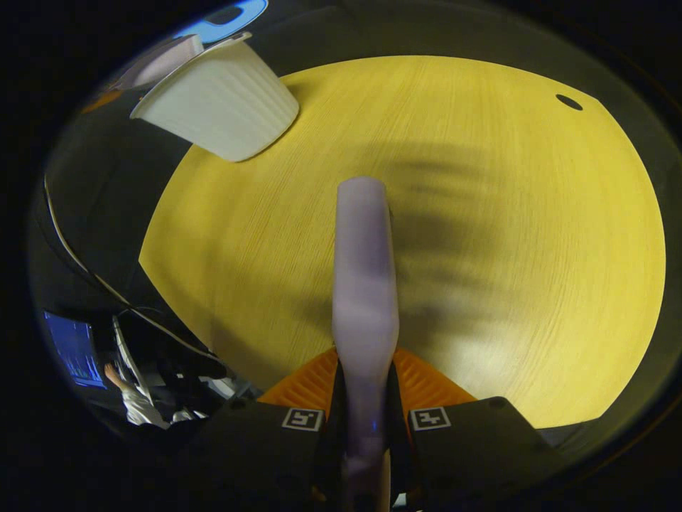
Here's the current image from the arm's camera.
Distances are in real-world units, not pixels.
Operator: Let me check the distance from point column 360, row 341 to point column 521, row 148.
Robot: about 26.9 cm
Operator: Is the camera closer to point column 424, row 370 than to point column 434, row 265? Reply YES or NO.
Robot: YES
Operator: depth from camera for point column 521, row 148
Robot: about 16.2 cm
Operator: How far away does point column 398, row 207 sit from the point where this was shot?
Robot: about 20.2 cm
Operator: Which is further into the scene, point column 360, row 341 or point column 533, row 332?
Robot: point column 533, row 332
Operator: How much distance separates the camera from point column 532, row 230?
Robot: about 14.8 cm
